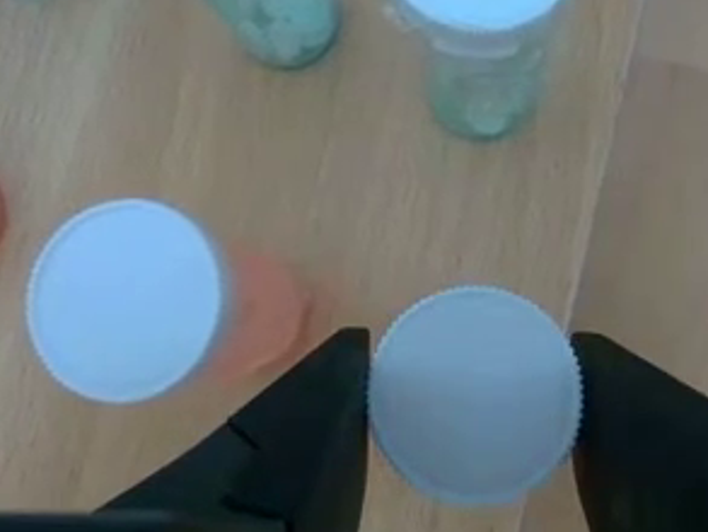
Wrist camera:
Depth estimate for the spot at pixel [409, 450], please. Give it in centimeters. Return JSON. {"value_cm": 9.2}
how far away is the spot at pixel [498, 460] from the camera in this shot
Give it in centimeters. Return JSON. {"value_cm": 9.1}
Between the spot at pixel [189, 305] and the spot at pixel [317, 32], what's closest to the camera? Return JSON. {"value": "spot at pixel [189, 305]"}
What's the depth of the spot at pixel [457, 10] in this frame (centimeters)? Return JSON. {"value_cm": 9.9}
What depth would a depth sensor at the camera report for the spot at pixel [172, 332] (centimeters)? Return JSON. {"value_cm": 10.1}
How far is the spot at pixel [600, 383] located from the spot at pixel [498, 460] (centimeters)? Return JSON. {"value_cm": 1.5}
What's the distance to the spot at pixel [600, 383] from the camera position (centimeters)? Return JSON. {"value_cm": 8.8}
